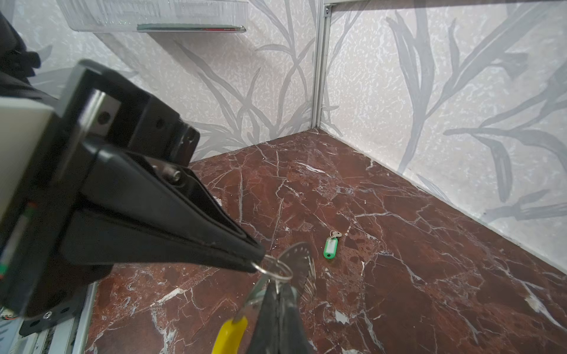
How far does point (348, 15) lie from the point of view of this shot, in inches?
23.6
How far does point (75, 77) lie from the point of view of this shot, in inches?
3.3
How far does point (288, 94) lie from the point of view of this shot, in inches?
29.9
How far does point (263, 76) lie from the point of view of this shot, in inches?
27.0
How far does point (299, 25) lie from the point of view of this shot, in inches?
25.8
